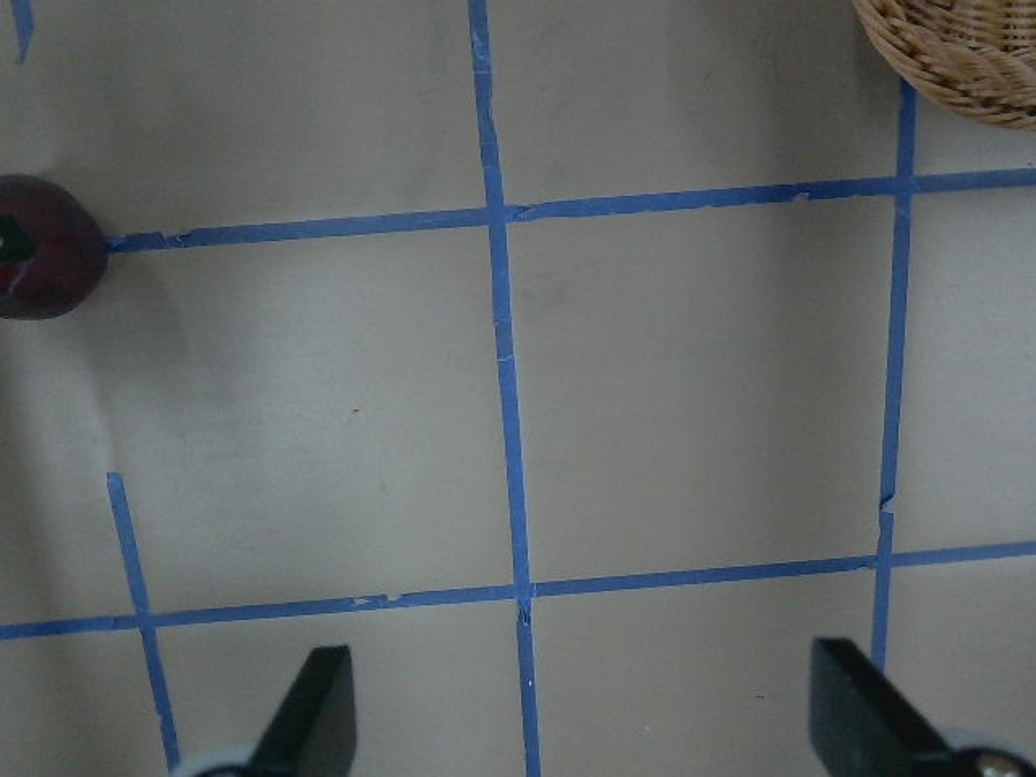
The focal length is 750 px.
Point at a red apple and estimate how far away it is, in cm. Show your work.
Location: (52, 243)
Endpoints: (54, 185), (54, 316)
Span in pixels = 316 - 185 = 131 px
Actual span: about 7.0 cm
Distance = focal length * actual span / span in pixels = 750 * 7.0 / 131 = 40.1 cm
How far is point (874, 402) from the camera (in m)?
0.46
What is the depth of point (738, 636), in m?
0.50
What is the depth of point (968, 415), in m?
0.47
